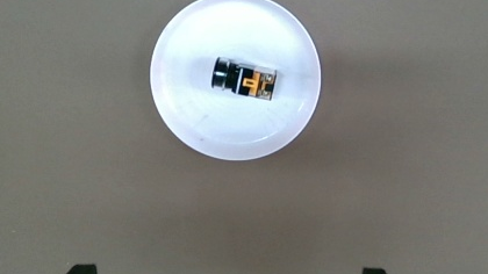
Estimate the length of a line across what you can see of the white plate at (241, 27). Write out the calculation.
Actual size ≈ 18.5 cm
Edge pixels: (150, 76), (320, 76)
Size in the image = 320 − 150 = 170 px
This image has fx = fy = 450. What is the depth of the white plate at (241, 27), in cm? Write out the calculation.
Depth = focal length × actual size ÷ size in the image = 450 × 18.5 ÷ 170 = 49.0 cm
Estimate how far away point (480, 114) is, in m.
0.515
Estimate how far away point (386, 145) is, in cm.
52.5
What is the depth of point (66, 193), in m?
0.545
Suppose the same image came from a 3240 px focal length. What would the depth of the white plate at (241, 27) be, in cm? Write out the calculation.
Depth = focal length × actual size ÷ size in the image = 3240 × 18.5 ÷ 170 = 352.6 cm
